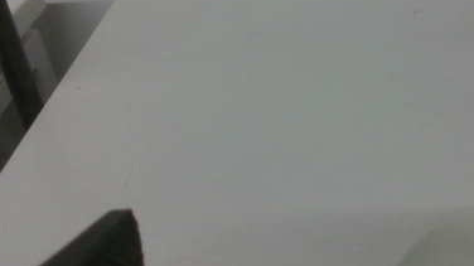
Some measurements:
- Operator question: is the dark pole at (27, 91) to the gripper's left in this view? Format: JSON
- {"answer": true}
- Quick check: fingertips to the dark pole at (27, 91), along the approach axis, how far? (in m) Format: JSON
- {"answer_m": 0.309}
